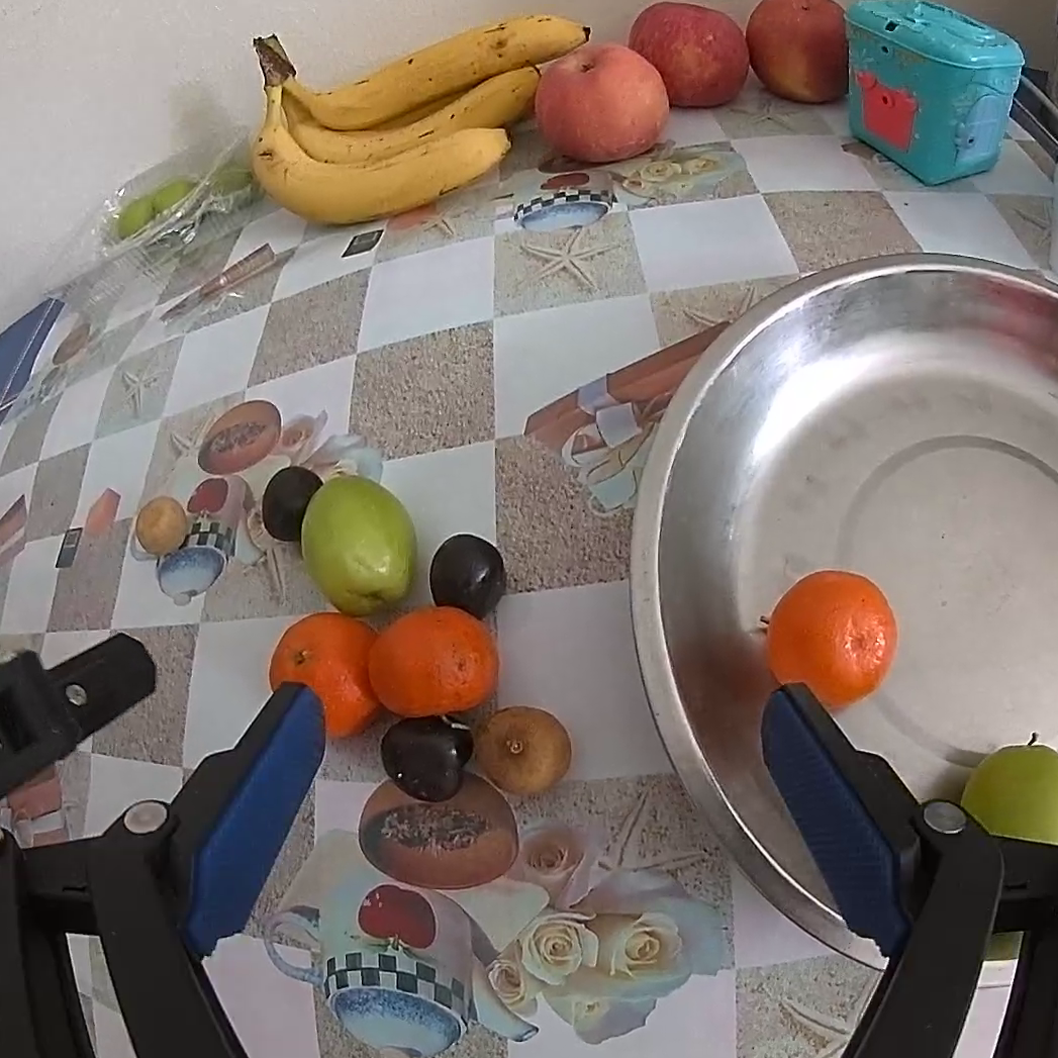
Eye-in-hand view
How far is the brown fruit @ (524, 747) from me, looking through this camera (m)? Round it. Depth: 0.16 m.
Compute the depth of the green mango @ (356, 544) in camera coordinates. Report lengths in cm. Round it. Close to 19 cm.
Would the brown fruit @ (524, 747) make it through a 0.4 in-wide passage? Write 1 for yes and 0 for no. 0
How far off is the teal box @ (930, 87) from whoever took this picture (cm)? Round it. It's 19 cm away.
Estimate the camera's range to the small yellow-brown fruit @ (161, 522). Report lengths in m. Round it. Maybe 0.24 m.
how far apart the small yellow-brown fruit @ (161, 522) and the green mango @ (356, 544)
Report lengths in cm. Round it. 12 cm or so.
